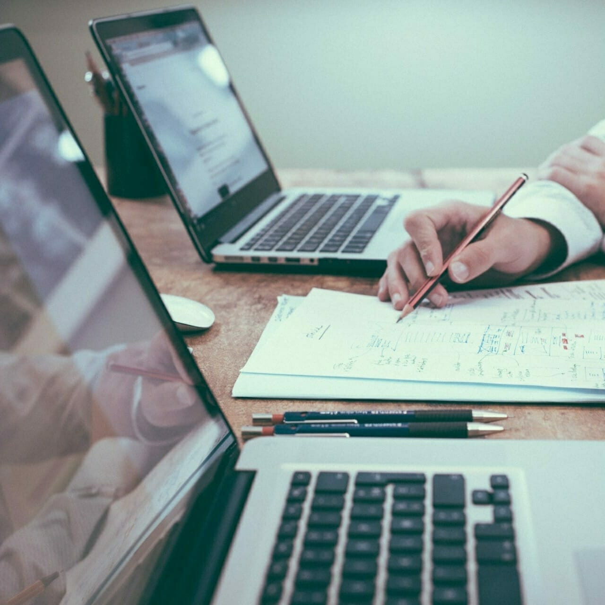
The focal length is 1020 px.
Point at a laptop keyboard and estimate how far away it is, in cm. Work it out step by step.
Pixel: (323, 224)
Edge pixels: (241, 246), (394, 204)
Size in pixels = √((394 - 241)² + (246 - 204)²) = 159 px
Actual size ≈ 15.5 cm
Depth = focal length × actual size / size in pixels = 1020 × 15.5 / 159 = 99.4 cm
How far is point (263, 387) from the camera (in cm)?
70.7
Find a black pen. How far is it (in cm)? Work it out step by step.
Pixel: (375, 429)
Edge pixels: (241, 431), (503, 427)
Size in pixels = √((503 - 241)² + (431 - 427)²) = 262 px
Actual size ≈ 16.5 cm
Depth = focal length × actual size / size in pixels = 1020 × 16.5 / 262 = 64.2 cm
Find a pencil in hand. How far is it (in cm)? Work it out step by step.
Pixel: (462, 246)
Edge pixels: (396, 322), (525, 174)
Size in pixels = √((525 - 396)² + (322 - 174)²) = 196 px
Actual size ≈ 15.7 cm
Depth = focal length × actual size / size in pixels = 1020 × 15.7 / 196 = 81.7 cm
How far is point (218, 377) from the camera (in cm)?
73.4
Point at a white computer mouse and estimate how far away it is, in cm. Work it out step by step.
Pixel: (188, 313)
Edge pixels: (159, 295), (211, 325)
Size in pixels = √((211 - 159)² + (325 - 295)²) = 60 px
Actual size ≈ 4.7 cm
Depth = focal length × actual size / size in pixels = 1020 × 4.7 / 60 = 79.9 cm
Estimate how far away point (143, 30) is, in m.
0.97
